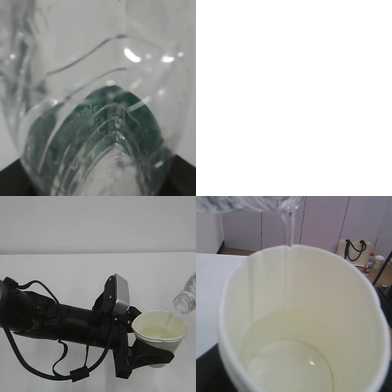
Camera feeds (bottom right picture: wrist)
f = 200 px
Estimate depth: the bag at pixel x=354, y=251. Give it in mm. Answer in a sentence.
The bag at pixel x=354, y=251 has a depth from the camera of 2189 mm.
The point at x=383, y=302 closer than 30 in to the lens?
Yes
